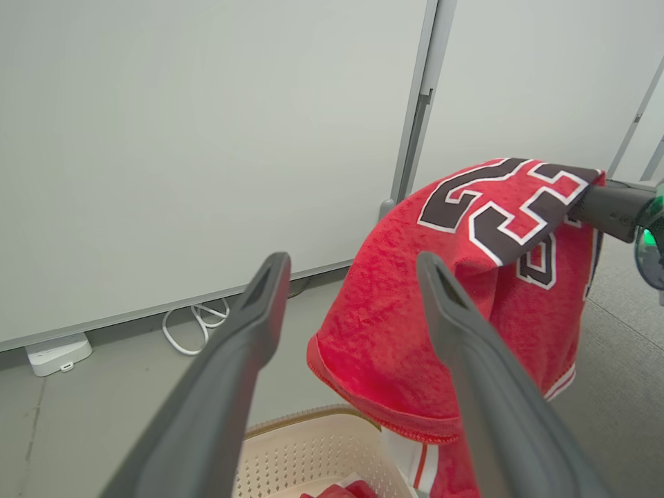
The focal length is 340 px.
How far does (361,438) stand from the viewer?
1.487 feet

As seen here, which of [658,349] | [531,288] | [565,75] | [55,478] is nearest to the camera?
[531,288]

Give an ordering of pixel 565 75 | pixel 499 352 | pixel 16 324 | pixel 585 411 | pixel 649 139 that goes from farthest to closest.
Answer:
pixel 649 139 > pixel 565 75 > pixel 16 324 > pixel 585 411 > pixel 499 352

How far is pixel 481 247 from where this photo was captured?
157 millimetres

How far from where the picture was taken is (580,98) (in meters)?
0.95

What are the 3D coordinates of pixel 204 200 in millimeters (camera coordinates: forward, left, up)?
(626, 229, 88)

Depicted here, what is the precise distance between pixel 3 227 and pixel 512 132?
3.628 ft

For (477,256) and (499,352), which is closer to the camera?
(499,352)

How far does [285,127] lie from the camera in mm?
621

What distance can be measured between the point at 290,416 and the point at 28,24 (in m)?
0.58

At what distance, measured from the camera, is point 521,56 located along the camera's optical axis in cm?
77.1

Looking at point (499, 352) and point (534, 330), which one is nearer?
point (499, 352)

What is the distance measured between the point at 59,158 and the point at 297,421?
0.50m

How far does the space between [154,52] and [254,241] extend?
36.6 centimetres

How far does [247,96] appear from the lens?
0.57 m

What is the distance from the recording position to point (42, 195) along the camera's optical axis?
1.687 ft

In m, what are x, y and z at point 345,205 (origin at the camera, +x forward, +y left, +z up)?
(0.778, -0.031, 0.100)

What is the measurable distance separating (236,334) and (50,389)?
29.40 inches

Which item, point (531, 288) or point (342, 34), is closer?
point (531, 288)

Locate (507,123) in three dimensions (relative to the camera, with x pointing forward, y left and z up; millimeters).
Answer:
(875, -483, 348)

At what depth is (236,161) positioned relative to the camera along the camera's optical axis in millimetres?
615

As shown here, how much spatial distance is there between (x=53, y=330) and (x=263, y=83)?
57.0 centimetres

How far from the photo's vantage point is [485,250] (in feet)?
0.51
